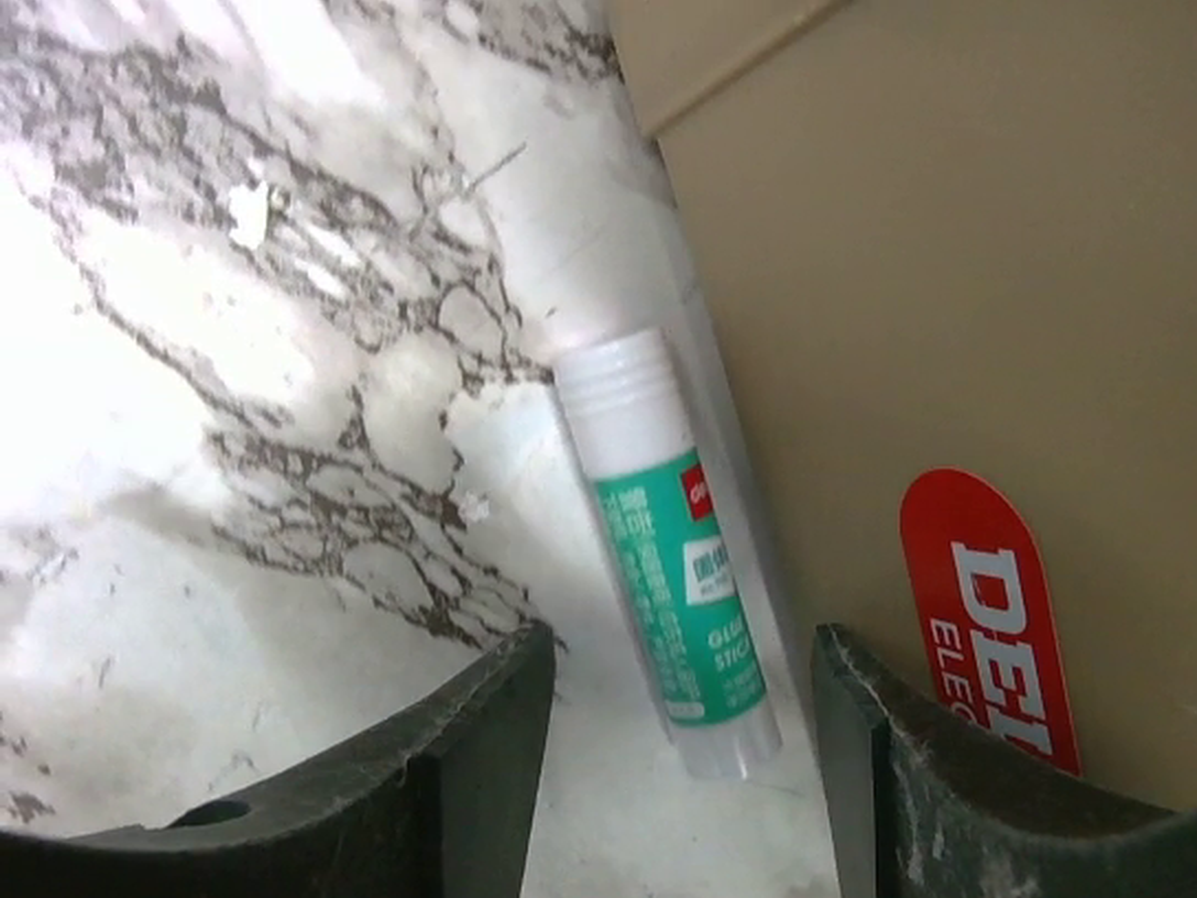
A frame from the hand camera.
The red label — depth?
11.2cm.
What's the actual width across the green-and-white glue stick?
1.9cm.
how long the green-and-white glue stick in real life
8.0cm.
